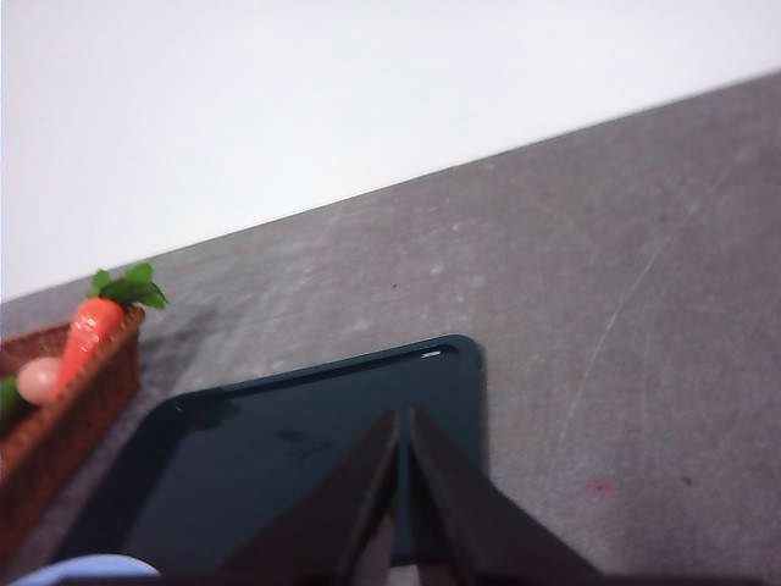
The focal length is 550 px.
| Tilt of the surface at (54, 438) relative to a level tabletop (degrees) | 64 |
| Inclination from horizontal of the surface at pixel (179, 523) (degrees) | 2 |
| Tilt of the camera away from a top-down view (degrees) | 62 |
